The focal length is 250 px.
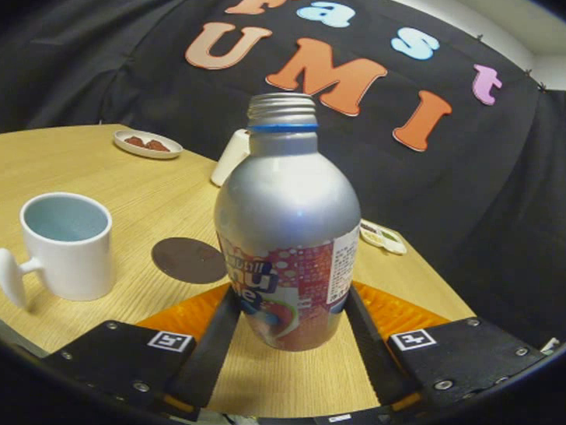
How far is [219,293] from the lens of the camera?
139mm

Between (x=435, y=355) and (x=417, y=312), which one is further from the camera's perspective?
(x=417, y=312)

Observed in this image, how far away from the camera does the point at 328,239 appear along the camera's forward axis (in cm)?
9.8

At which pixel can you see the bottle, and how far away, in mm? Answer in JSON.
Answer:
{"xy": [286, 235], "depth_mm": 93}

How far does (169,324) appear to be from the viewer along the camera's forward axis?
0.307 feet

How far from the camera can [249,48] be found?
75.5 centimetres

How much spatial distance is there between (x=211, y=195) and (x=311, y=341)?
469 mm

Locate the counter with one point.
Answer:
(154, 204)

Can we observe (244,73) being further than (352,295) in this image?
Yes

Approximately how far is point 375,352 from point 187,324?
0.082 m

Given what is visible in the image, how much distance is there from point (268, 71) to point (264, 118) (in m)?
0.878

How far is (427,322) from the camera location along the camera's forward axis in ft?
0.289

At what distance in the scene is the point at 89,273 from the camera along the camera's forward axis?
0.479 ft

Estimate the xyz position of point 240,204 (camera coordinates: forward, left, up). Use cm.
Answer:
(9.8, 1.7, 0.4)

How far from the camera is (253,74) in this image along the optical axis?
0.788 meters

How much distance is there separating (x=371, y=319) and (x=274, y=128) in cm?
10.6

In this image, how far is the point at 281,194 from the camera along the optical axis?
0.094 meters

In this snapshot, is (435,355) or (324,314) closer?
(435,355)

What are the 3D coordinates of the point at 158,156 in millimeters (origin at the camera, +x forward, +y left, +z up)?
(604, 340, 166)
